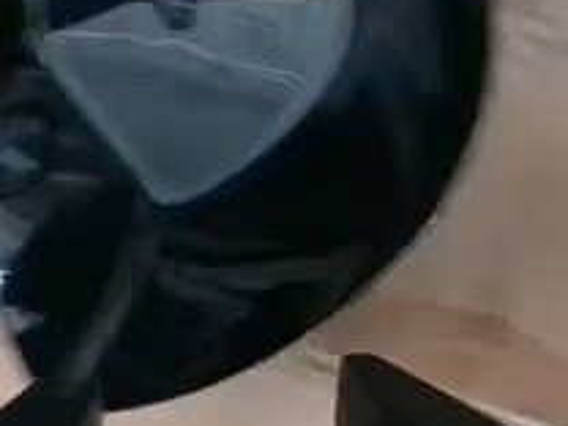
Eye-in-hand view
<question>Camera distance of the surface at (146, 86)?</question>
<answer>10.6 cm from the camera.</answer>
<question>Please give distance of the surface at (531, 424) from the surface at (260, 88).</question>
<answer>Close to 6.1 cm.</answer>
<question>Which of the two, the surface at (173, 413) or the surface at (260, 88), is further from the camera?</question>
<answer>The more distant is the surface at (173, 413).</answer>
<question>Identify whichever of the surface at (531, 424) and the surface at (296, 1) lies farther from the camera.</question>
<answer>The surface at (531, 424) is the farther one.</answer>
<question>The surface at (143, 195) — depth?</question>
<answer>The camera is 10.9 cm from the surface at (143, 195).</answer>
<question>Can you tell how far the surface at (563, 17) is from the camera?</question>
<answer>Its depth is about 10.6 cm.</answer>
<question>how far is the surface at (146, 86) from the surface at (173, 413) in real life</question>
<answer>Somewhere around 7.0 cm.</answer>
